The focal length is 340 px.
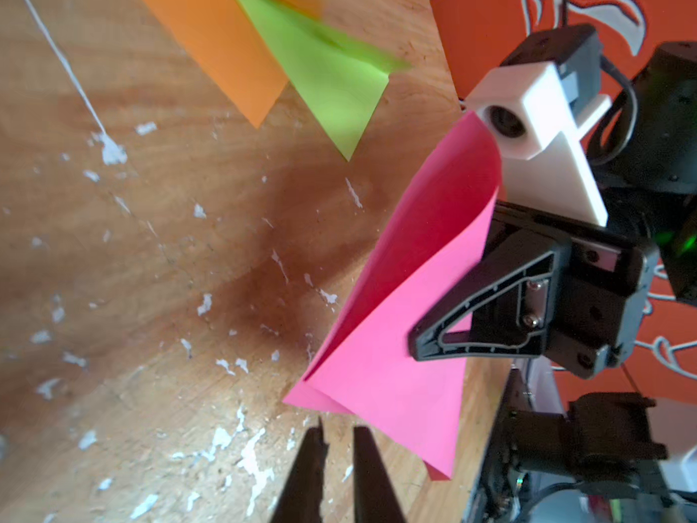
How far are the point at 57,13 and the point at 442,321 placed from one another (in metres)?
0.22

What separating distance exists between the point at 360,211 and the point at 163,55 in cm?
17.0

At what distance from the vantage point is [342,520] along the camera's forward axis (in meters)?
0.21

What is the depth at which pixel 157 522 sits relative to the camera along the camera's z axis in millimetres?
135

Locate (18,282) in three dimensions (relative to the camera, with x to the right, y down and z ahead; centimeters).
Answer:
(-11.8, 0.7, 11.4)

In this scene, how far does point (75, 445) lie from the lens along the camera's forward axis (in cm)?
11.9

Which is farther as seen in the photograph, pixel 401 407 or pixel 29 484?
pixel 401 407

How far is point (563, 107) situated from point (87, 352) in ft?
0.70

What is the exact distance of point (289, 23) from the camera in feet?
0.84

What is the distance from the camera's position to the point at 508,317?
0.20 metres

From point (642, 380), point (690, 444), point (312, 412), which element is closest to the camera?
point (312, 412)

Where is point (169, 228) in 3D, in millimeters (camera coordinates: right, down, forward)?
(-87, -15, 159)

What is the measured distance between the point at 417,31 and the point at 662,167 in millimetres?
400

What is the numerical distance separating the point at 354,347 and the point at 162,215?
0.11 meters

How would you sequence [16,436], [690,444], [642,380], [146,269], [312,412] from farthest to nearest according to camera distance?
1. [642,380]
2. [690,444]
3. [312,412]
4. [146,269]
5. [16,436]

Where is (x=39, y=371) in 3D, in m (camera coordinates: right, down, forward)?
(-0.110, 0.036, 0.115)

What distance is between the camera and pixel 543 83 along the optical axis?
0.453 ft

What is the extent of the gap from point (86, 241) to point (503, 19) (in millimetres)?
716

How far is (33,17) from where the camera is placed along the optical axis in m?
0.13

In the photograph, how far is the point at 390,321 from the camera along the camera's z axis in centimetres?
15.7

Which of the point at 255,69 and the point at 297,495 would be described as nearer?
the point at 297,495

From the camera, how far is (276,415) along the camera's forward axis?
0.19 metres

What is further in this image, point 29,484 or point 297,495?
point 29,484
